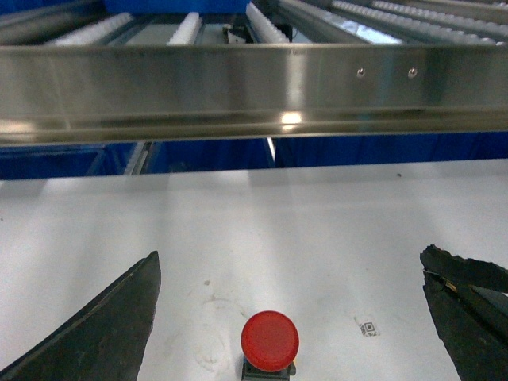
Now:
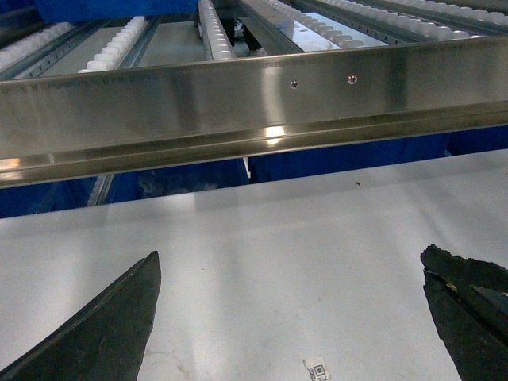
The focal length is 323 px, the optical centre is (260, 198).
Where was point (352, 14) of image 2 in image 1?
[394, 26]
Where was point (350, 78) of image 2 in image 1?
[411, 71]
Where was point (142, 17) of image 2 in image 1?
[197, 14]
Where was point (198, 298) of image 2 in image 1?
[255, 257]
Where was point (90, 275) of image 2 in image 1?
[157, 231]
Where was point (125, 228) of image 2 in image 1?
[186, 195]
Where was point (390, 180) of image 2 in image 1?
[429, 175]
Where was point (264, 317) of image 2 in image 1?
[317, 278]
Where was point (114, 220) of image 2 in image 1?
[175, 187]
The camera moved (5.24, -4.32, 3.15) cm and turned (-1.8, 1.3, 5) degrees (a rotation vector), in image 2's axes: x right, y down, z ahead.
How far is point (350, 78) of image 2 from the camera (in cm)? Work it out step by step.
In image 1: (411, 71)
Lens distortion: small
With the camera's turn undone = (411, 71) rotated by (1.8, -1.3, -5) degrees = (392, 48)
Disparity in x = 392 − 350 = 42 px
Pixels from centre = 392 − 260 = 132 px
Depth = (focal length × move right − pixels from centre × move ahead) / disparity = (323 × 5.24 − 132 × 3.15) / 42 = (1692.52 − 415.8) / 42 = 1276.72 / 42 = 30.4 cm
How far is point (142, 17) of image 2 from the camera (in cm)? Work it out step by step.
In image 1: (197, 14)
Lens distortion: small
With the camera's turn undone = (197, 14) rotated by (1.8, -1.3, -5) degrees = (171, 6)
Disparity in x = 171 − 142 = 29 px
Pixels from centre = 171 − 260 = -89 px
Depth = (focal length × move right − pixels from centre × move ahead) / disparity = (323 × 5.24 − (-89) × 3.15) / 29 = (1692.52 − (-280.35)) / 29 = 1972.87 / 29 = 68.0 cm
